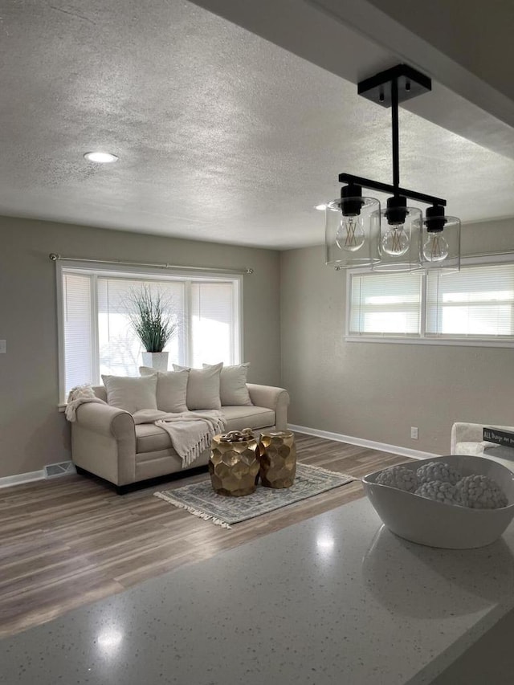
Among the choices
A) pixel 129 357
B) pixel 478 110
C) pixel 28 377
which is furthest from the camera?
pixel 129 357

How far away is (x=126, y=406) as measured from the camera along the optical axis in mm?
4723

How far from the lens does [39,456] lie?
4.69 meters

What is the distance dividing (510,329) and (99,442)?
3647mm

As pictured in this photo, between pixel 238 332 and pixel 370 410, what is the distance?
70.6 inches

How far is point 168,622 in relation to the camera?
3.07ft

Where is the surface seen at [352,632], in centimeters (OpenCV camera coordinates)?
(16, 49, 89)

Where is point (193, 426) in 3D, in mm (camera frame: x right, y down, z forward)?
(-555, 743, 4637)

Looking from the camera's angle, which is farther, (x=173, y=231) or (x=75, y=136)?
(x=173, y=231)

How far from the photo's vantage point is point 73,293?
506cm

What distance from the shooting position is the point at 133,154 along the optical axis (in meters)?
2.81

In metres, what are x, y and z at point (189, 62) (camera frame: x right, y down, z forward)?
(-0.24, -0.97, 1.83)

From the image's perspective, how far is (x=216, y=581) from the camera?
110 centimetres

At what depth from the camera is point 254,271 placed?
6402 millimetres

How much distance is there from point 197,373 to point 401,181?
2.86m

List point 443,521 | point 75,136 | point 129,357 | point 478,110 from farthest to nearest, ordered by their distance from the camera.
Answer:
point 129,357 → point 75,136 → point 478,110 → point 443,521

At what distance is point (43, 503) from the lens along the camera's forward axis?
407cm

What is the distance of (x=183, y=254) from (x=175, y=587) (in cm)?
489

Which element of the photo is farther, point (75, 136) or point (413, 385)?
point (413, 385)

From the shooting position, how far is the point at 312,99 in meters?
2.14

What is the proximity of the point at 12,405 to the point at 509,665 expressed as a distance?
434 centimetres

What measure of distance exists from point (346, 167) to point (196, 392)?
9.62 feet

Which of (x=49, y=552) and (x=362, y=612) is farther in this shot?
(x=49, y=552)
